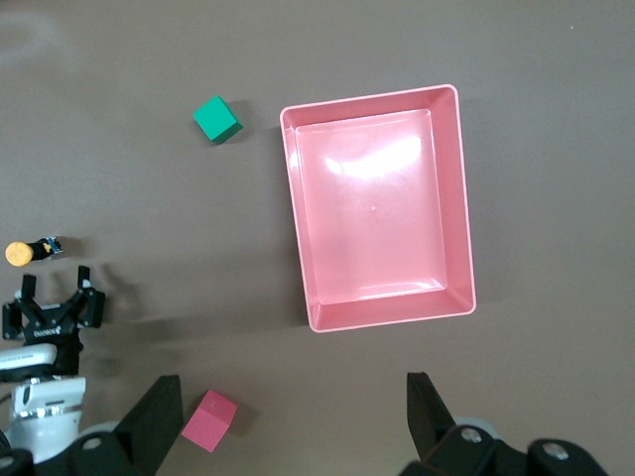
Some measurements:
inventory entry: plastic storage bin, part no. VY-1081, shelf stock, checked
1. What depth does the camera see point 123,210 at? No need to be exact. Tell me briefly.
0.64 m or so.
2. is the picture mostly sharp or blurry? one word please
sharp
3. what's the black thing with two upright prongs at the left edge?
a robot gripper
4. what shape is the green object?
it's shaped like a small cube.
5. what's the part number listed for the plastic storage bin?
the part number listed is VY-1081.
